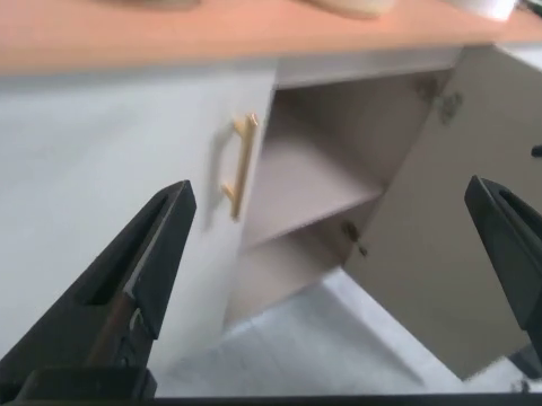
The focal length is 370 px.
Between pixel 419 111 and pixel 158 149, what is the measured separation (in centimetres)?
51.6

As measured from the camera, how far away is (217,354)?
90.2 cm

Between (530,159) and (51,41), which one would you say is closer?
(51,41)

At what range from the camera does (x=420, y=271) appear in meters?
0.798

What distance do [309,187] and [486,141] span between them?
1.109 ft

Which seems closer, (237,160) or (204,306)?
(237,160)

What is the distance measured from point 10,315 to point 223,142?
27.2cm

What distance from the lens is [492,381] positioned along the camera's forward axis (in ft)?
3.166

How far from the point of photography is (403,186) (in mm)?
747

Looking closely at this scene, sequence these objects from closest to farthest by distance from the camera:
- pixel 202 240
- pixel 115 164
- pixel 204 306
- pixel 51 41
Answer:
pixel 51 41 → pixel 115 164 → pixel 202 240 → pixel 204 306

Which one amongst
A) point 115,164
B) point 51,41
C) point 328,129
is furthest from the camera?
point 328,129

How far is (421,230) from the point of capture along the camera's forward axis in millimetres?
754

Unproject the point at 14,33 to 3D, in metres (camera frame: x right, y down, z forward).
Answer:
(-0.135, -0.090, 0.207)

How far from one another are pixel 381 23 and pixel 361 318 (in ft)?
2.824

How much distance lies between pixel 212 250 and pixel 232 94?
0.839ft

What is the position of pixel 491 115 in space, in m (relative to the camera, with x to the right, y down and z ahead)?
(0.358, -0.142, 0.565)

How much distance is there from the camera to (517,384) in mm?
966

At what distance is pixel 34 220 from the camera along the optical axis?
0.318m

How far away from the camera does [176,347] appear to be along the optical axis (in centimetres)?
70.9

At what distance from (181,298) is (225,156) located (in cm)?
28.0

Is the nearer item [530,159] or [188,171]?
[188,171]

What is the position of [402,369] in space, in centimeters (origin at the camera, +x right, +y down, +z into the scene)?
(35.4, 44.9, 95.4)

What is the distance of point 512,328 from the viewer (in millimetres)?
679
